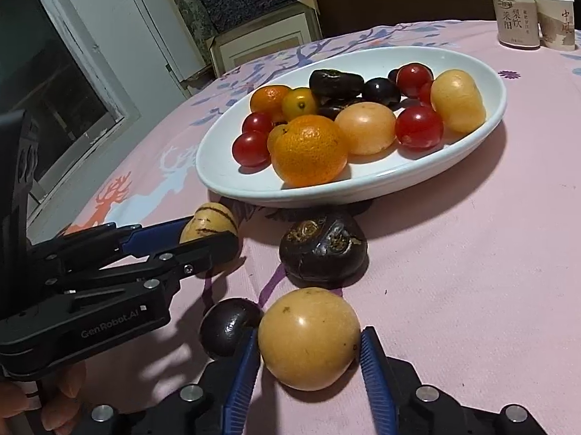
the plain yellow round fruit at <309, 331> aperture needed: 37 millimeters
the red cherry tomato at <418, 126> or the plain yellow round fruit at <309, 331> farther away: the red cherry tomato
